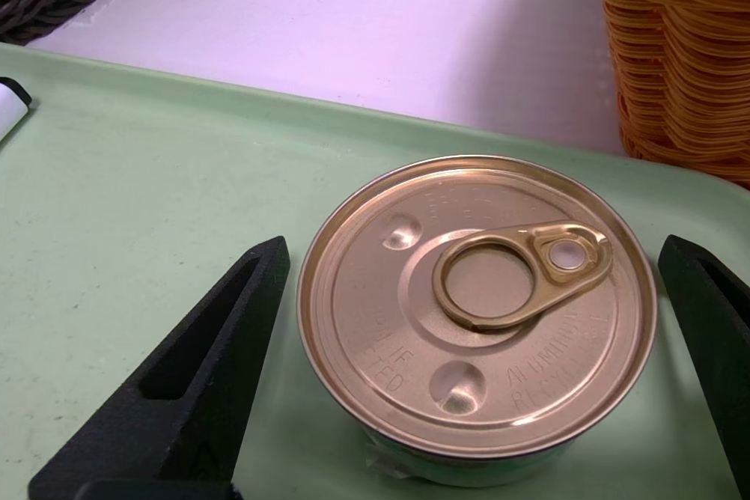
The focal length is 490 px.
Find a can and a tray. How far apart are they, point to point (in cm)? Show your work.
Can: pixel (477, 289), depth ≈ 10.0 cm
Tray: pixel (159, 169), depth ≈ 17.3 cm
Gap across the image ≈ 11.4 cm
Depth gap = 17.3 - 10.0 = 7.3 cm
Straight-line distance = sqrt(gap across the image^2 + depth gap^2) = sqrt(11.4^2 + 7.3^2) = 13.5 cm
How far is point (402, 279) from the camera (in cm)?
10.1
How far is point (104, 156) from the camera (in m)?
0.178
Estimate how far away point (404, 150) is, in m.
0.170
